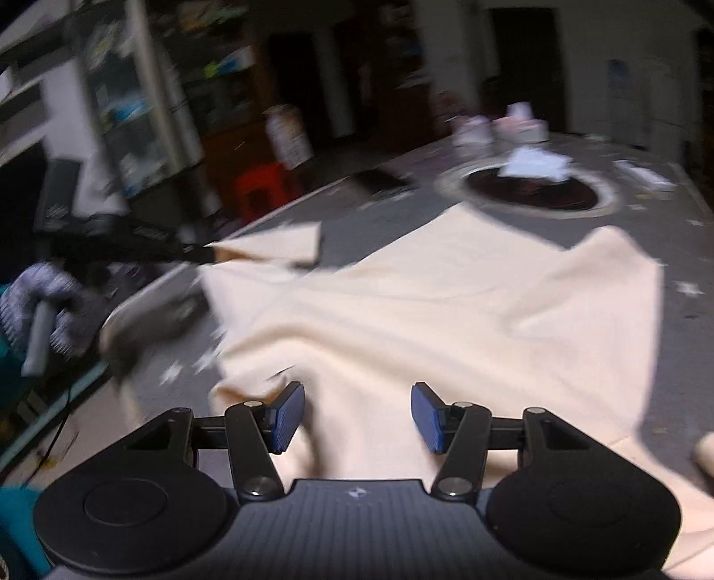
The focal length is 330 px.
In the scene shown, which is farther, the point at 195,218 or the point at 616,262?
the point at 195,218

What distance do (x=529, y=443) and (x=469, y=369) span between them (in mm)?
111

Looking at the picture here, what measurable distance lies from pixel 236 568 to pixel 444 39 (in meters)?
4.67

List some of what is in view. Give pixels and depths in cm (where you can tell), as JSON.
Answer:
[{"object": "round dark inset", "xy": [533, 192], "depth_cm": 43.3}, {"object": "grey star-patterned table", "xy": [678, 250]}, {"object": "cream sweatshirt", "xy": [437, 312], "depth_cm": 22.6}, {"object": "sleeve", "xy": [277, 243]}]

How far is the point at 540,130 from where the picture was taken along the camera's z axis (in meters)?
0.68

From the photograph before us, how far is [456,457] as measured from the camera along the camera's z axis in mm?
66

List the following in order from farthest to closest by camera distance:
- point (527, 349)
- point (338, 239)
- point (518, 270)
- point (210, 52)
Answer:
point (210, 52) > point (338, 239) > point (518, 270) > point (527, 349)

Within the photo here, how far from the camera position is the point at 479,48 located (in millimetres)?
3168

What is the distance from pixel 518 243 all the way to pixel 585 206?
19.3 centimetres

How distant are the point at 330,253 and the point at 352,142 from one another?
15.471 feet

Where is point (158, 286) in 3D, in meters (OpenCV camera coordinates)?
(-0.280, -0.032, 0.408)

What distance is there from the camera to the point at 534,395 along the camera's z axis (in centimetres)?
15.9

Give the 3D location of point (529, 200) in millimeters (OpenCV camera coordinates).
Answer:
(245, -154, 408)

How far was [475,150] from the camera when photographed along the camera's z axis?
676 mm

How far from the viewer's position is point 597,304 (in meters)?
0.21

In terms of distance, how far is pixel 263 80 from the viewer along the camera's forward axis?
200.5 centimetres

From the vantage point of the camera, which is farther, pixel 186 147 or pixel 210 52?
pixel 210 52

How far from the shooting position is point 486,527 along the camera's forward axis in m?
0.04
